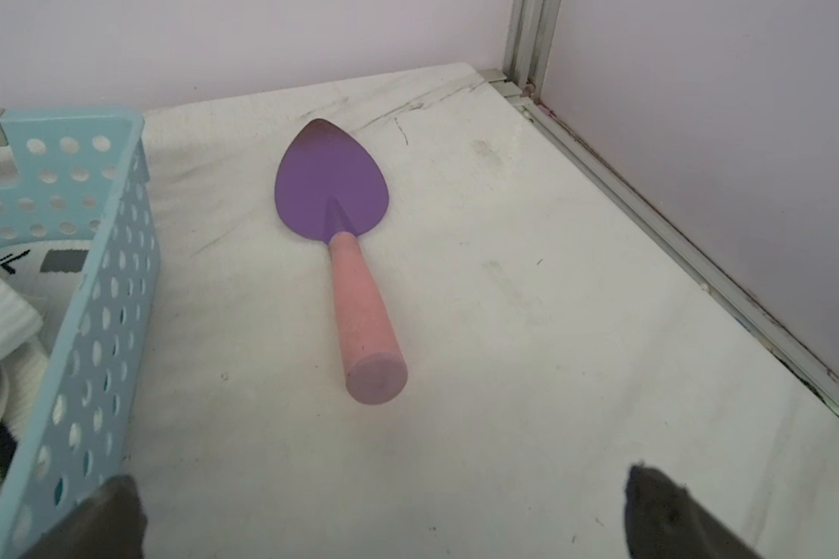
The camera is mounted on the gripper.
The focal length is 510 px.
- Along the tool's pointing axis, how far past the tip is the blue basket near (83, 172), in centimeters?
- The remaining forward travel before the fingers are even with the blue basket is 17.1 centimeters.
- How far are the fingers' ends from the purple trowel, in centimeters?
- The Euclidean distance from the gripper fingertips to the purple trowel is 24.7 centimeters.
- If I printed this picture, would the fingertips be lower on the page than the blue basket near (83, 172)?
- Yes.
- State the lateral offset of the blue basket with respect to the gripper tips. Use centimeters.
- The lateral offset of the blue basket from the gripper fingertips is 15.0 centimeters left.
